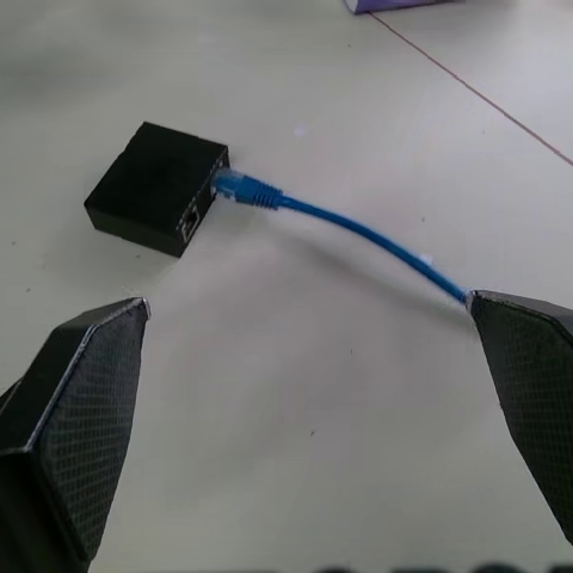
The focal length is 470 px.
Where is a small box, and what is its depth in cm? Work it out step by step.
Location: (151, 199)
Opposite edges: (131, 240), (180, 132)
Span in the image = sqrt((180 - 131)**2 + (240 - 132)**2) = 119 px
Actual span ~ 5.5 cm
Depth = focal length * actual span / span in the image = 470 * 5.5 / 119 = 21.7 cm
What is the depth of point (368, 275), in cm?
20.3
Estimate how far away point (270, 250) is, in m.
0.210
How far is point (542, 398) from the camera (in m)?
0.075
